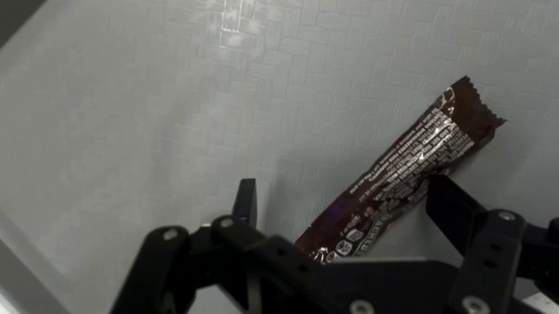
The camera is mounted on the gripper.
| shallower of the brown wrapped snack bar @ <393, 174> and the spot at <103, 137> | the brown wrapped snack bar @ <393, 174> |
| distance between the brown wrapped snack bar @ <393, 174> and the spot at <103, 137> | 6.7 inches |
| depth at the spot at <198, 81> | 7.2 inches |
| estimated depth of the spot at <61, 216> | 8.5 inches |
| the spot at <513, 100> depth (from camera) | 6.5 inches |
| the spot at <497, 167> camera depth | 6.8 inches |
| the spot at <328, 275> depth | 3.1 inches |
